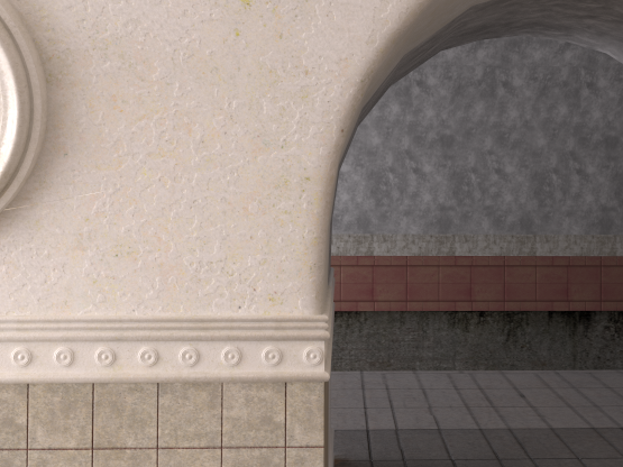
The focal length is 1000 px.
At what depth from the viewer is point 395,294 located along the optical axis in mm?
12161

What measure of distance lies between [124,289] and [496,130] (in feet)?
27.5

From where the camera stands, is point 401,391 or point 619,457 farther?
point 401,391

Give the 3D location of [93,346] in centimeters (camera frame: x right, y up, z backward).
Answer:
(-85, -44, -402)

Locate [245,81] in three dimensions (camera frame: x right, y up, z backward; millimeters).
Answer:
(-252, 581, -3805)

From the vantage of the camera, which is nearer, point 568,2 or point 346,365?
point 568,2

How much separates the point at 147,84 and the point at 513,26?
3386 mm

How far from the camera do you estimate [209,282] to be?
3.99 metres

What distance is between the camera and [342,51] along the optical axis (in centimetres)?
375

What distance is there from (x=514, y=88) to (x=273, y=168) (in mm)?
8036

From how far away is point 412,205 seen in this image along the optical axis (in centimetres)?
1207

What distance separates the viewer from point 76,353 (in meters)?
4.02

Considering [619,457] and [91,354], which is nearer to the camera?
[91,354]

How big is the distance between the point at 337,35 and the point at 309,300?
1050 millimetres

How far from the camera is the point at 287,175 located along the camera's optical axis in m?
3.91

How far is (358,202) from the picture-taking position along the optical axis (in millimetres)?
12083

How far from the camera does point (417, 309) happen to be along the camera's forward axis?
12163 mm

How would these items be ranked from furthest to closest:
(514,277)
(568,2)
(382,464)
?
(514,277) > (382,464) > (568,2)

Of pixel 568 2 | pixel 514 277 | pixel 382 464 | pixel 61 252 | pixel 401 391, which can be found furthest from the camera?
pixel 514 277

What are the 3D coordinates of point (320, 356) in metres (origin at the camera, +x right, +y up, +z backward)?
(0.04, -0.48, -3.99)

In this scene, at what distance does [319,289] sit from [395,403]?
4.44 m

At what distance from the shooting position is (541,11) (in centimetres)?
600

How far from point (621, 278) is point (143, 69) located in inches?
373
